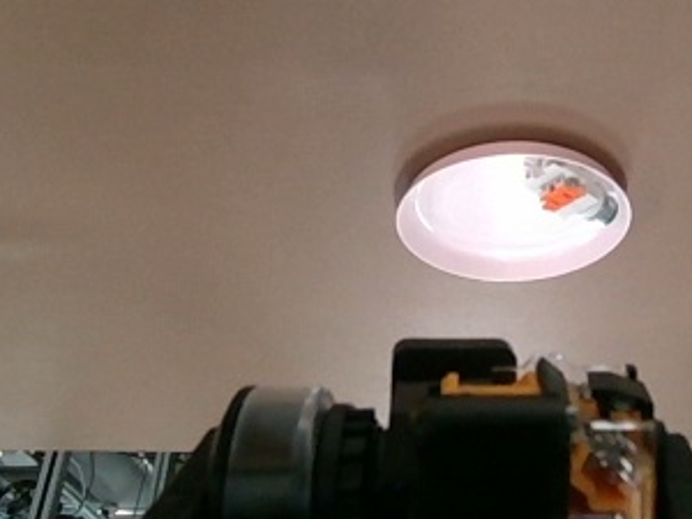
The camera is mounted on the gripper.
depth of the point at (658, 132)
24.1 in
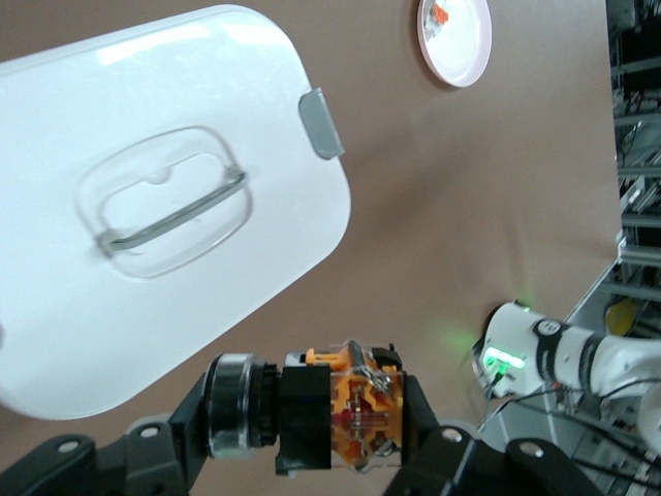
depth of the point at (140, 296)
12.0 in
